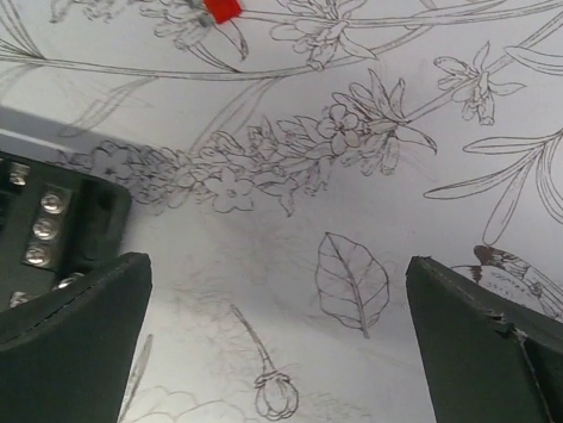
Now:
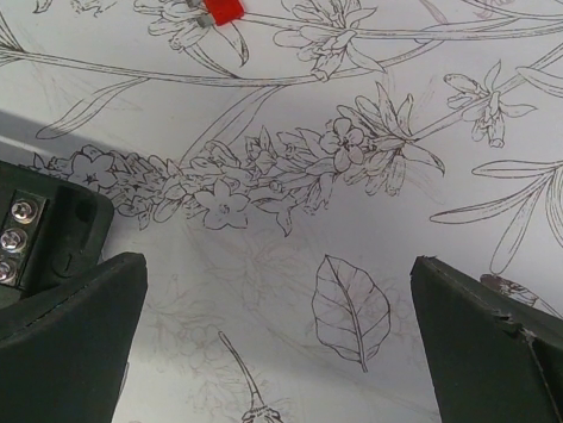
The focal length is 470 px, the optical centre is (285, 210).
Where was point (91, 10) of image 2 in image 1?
[101, 16]
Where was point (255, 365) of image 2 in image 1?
[265, 334]
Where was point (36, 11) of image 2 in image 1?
[52, 20]
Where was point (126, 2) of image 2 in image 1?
[133, 8]
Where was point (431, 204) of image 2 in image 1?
[424, 181]
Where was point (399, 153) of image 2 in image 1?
[392, 134]
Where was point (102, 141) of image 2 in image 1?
[118, 136]
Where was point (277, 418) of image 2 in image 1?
[287, 382]
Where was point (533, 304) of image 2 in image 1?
[526, 275]
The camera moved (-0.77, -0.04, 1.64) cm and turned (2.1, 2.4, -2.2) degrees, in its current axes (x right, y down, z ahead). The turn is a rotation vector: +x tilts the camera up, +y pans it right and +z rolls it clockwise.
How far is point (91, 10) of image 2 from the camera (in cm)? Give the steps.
Match in image 1: (101, 16)
Lens distortion: small
With the camera's turn undone = (101, 16) rotated by (-2.1, -2.4, 2.2) degrees = (88, 25)
Shift in y = 25 − 10 = 15 px
Pixels from centre = 25 − 210 = -185 px
Depth = (focal length × move down − pixels from centre × move ahead) / shift = (470 × (-0.04) − (-185) × 1.64) / 15 = (-18.8 − (-303.4)) / 15 = 284.6 / 15 = 19.0 cm
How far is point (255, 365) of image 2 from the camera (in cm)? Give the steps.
Match in image 1: (265, 334)
Lens distortion: small
With the camera's turn undone = (265, 334) rotated by (-2.1, -2.4, 2.2) degrees = (240, 352)
Shift in x = 240 − 255 = -15 px
Pixels from centre = 240 − 285 = -45 px
Depth = (focal length × move right − pixels from centre × move ahead) / shift = (470 × (-0.77) − (-45) × 1.64) / (-15) = (-361.9 − (-73.8)) / (-15) = -288.1 / (-15) = 19.2 cm
